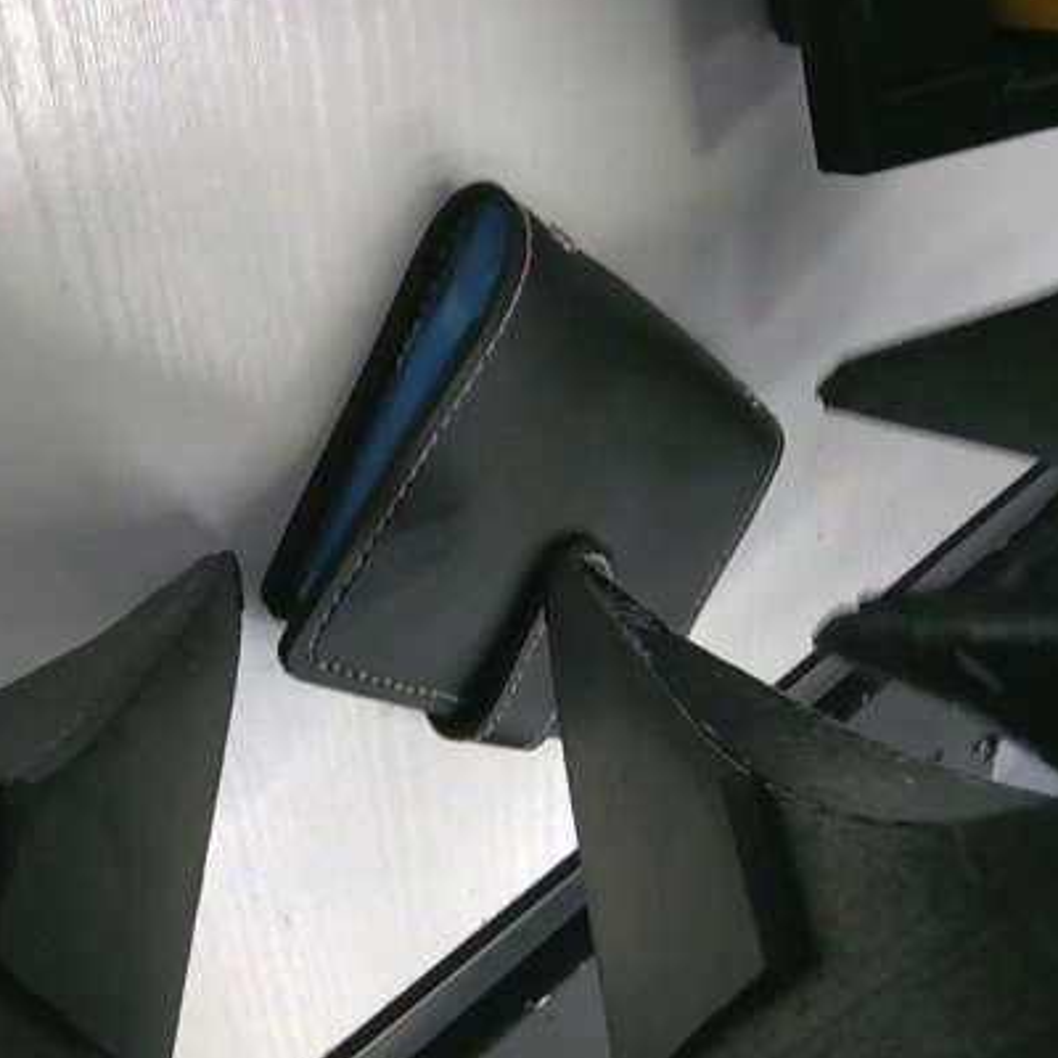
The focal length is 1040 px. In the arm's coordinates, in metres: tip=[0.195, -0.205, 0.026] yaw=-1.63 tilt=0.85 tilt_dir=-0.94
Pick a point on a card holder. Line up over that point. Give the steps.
Card holder: at (567, 445)
Spot straight below the gripper: (387, 578)
Gap right in the image ≈ 0.036 m
Gap up in the image ≈ 0.012 m
Image right, in the arm's axes = (cos(yaw), sin(yaw)) = (cos(-1.63), sin(-1.63)) = (-0.059, -0.998)
Image up, in the arm's axes = (-sin(yaw), cos(yaw)) = (0.998, -0.059)
Move = gap right × image right + gap up × image up = 0.036 × (-0.059, -0.998) + 0.012 × (0.998, -0.059) = (0.010, -0.037) m
Target = tip + move = (0.195, -0.205) + (0.010, -0.037) = (0.205, -0.242) m
Length of the move = √(0.010² + (-0.037)²) = 0.038 m
Lined up before the move (within 0.02 m)? 0.038 ≥ 0.02, so no
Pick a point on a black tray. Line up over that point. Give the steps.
Black tray: at (924, 101)
Spot straight below the gripper: (387, 578)
Gap right in the image ≈ 0.088 m
Gap up in the image ≈ 0.063 m
Image right, in the arm's axes = (cos(yaw), sin(yaw)) = (cos(-1.63), sin(-1.63)) = (-0.059, -0.998)
Image up, in the arm's axes = (-sin(yaw), cos(yaw)) = (0.998, -0.059)
Move = gap right × image right + gap up × image up = 0.088 × (-0.059, -0.998) + 0.063 × (0.998, -0.059) = (0.058, -0.092) m
Target = tip + move = (0.195, -0.205) + (0.058, -0.092) = (0.253, -0.297) m
Length of the move = √(0.058² + (-0.092)²) = 0.109 m
Lined up before the move (within 0.02 m)? 0.109 ≥ 0.02, so no
